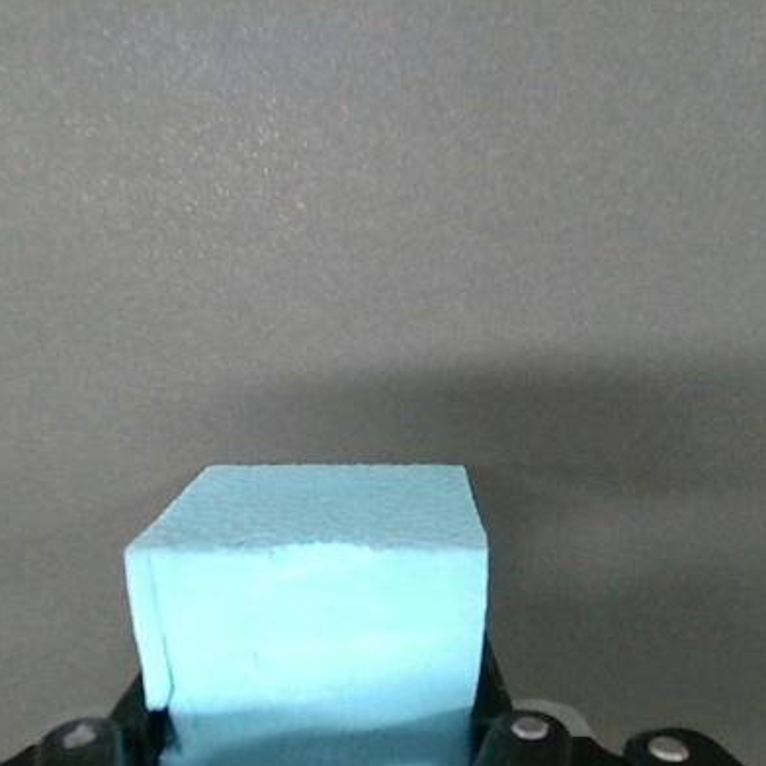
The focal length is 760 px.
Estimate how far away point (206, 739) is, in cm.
12.5
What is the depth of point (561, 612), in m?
0.174
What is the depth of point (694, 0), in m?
0.153
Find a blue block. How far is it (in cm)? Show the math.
Position in the image: (311, 596)
Edges: (143, 668), (477, 668)
Apparent span = 477 − 143 = 334 px
Actual span ≈ 5.4 cm
Distance from the camera = focal length × actual span / apparent span = 760 × 5.4 / 334 = 12.3 cm
